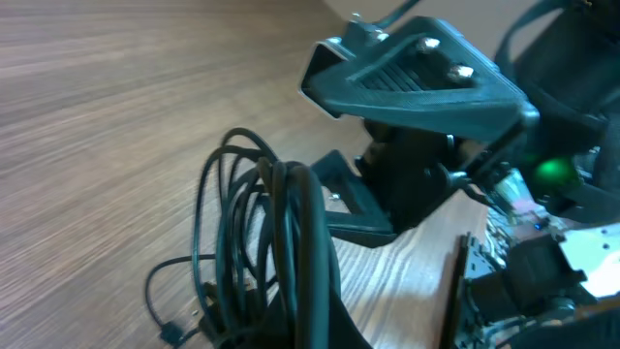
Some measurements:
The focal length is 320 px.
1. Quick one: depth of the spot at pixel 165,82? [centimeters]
41.2 cm
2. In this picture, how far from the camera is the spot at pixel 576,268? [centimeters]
34.4 cm
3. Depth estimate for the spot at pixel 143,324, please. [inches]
10.1 in
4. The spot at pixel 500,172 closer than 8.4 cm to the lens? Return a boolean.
false
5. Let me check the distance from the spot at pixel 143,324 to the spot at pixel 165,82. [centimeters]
29.5 cm
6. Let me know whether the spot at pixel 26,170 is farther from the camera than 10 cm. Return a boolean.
true
